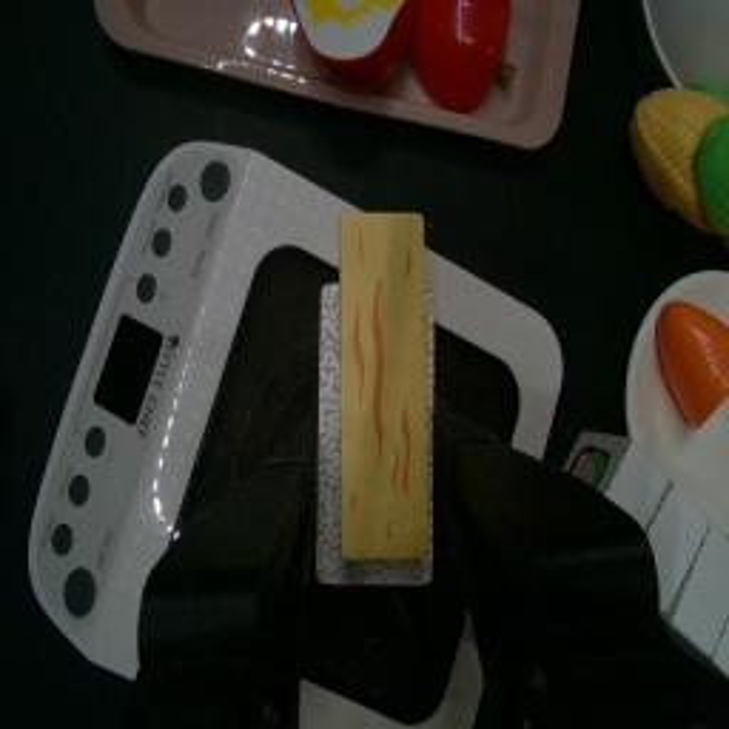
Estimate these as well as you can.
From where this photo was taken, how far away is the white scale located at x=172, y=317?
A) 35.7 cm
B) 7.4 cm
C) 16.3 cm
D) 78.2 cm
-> C
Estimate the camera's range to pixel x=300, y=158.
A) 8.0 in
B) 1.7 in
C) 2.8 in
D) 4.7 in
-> A
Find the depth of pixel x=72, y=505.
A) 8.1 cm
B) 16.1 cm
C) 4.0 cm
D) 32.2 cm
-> B
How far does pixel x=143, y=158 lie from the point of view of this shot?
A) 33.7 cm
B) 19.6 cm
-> B
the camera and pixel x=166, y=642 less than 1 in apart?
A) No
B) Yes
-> A
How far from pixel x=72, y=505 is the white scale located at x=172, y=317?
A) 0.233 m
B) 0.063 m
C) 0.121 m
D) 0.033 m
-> B
